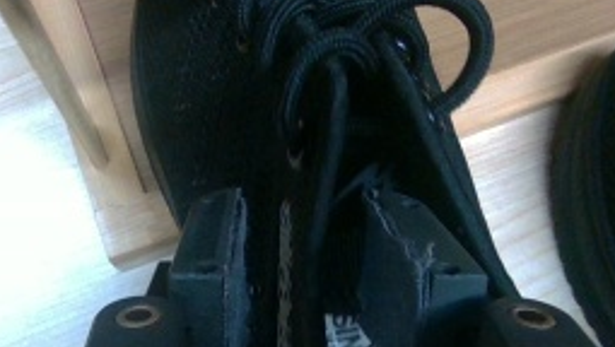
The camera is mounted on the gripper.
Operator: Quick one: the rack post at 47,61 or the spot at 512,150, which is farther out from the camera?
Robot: the spot at 512,150
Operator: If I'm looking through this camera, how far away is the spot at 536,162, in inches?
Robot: about 9.3 in
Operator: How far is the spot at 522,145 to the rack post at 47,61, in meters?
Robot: about 0.193 m
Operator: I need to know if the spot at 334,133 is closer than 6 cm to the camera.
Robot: no
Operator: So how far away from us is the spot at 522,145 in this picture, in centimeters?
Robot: about 23.9 cm
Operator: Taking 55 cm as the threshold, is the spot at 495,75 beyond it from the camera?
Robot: no
